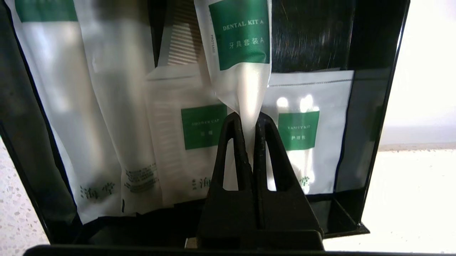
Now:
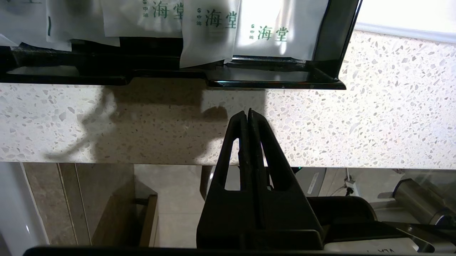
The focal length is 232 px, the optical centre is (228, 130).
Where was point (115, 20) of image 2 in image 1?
[171, 194]
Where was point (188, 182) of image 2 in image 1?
hidden
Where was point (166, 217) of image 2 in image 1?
out of view
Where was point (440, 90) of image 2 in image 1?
out of view
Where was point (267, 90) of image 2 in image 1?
hidden
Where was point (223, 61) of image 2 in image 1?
hidden
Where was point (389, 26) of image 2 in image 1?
[397, 148]
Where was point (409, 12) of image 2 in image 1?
[413, 136]
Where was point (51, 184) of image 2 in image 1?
out of view
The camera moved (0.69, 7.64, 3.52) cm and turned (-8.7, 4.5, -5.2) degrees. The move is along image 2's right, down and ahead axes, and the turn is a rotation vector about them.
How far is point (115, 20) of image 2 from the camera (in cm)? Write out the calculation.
Match in image 1: (171, 194)
Lens distortion: small
Corrected for the turn = (171, 194) rotated by (8.7, -4.5, 5.2) degrees = (149, 152)
Shift in y = 152 - 20 = 132 px
Pixels from centre = 152 - 130 = 22 px
Depth = (focal length * move down - pixels from centre * move ahead) / shift = (232 * 7.64 - 22 * 3.52) / 132 = (1772.48 - 77.44) / 132 = 1695.04 / 132 = 12.8 cm
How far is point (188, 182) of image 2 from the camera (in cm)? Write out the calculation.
Match in image 1: hidden, so can't triangulate
Depth by eye ≈ 134.3 cm
